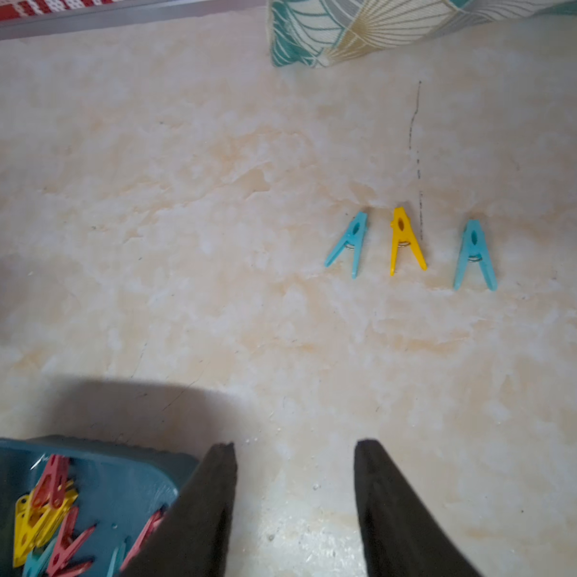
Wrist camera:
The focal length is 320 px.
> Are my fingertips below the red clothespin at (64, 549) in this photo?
no
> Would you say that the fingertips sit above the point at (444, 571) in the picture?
yes
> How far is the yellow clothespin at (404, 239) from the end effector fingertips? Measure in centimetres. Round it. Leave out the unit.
22
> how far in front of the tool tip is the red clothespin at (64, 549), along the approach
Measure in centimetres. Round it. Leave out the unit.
11
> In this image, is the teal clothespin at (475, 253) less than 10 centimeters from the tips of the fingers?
no
